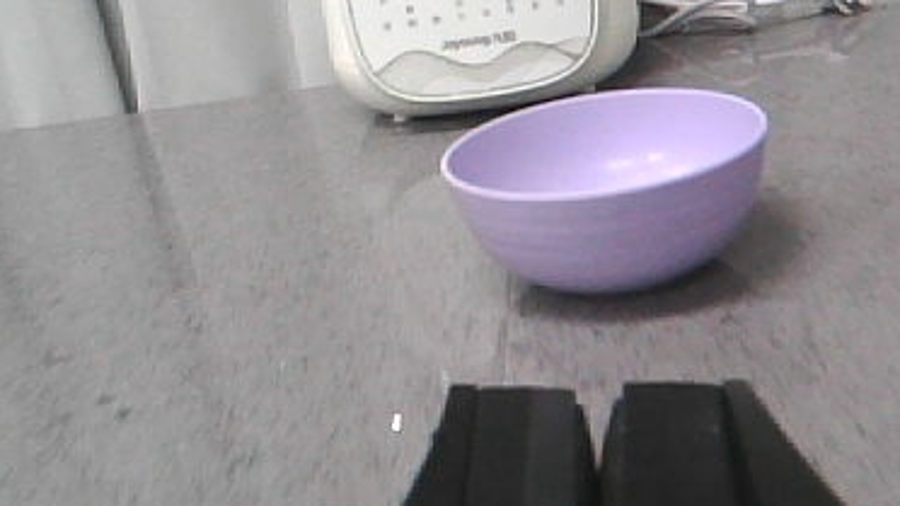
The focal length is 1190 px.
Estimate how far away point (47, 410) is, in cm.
45.4
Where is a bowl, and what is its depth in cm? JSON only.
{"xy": [593, 216], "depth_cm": 42.8}
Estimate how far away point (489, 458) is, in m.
0.100
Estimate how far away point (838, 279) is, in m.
0.461
